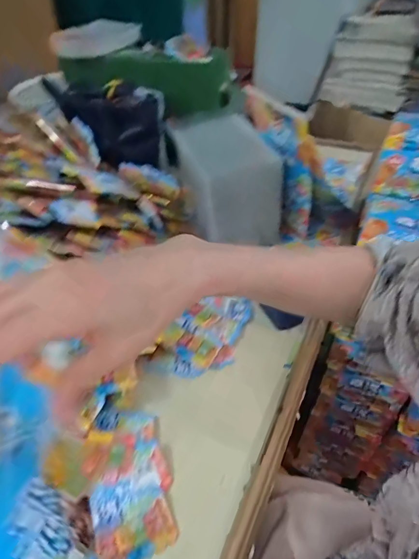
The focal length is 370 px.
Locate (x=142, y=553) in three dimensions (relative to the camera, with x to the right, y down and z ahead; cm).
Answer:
(-7.6, 31.0, 41.5)

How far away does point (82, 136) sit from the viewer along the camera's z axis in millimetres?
859

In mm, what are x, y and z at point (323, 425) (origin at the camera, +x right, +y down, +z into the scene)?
(255, 325, 821)

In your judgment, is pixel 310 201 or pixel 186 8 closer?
pixel 310 201

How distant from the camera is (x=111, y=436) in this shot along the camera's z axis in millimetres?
488

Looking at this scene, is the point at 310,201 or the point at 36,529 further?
the point at 310,201

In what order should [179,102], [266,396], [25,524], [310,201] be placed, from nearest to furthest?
[25,524]
[266,396]
[310,201]
[179,102]

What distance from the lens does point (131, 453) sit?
0.48 metres

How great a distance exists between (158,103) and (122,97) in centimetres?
13.1

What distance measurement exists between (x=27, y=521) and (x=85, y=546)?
0.176 ft

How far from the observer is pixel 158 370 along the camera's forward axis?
594 millimetres

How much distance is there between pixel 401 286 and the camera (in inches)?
11.71

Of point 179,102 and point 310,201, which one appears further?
point 179,102

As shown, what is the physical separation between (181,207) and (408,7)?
138.9 centimetres

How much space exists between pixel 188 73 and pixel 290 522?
2.889 ft

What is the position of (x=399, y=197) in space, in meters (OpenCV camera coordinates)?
(0.339, -0.146, 0.655)

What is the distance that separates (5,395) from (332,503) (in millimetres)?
440

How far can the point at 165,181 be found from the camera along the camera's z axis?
838mm

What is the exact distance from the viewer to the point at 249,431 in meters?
0.62

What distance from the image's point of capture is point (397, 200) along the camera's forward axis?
648 mm

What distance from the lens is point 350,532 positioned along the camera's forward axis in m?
0.45

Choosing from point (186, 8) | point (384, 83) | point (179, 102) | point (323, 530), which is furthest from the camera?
point (384, 83)

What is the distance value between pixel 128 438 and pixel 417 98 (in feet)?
7.11
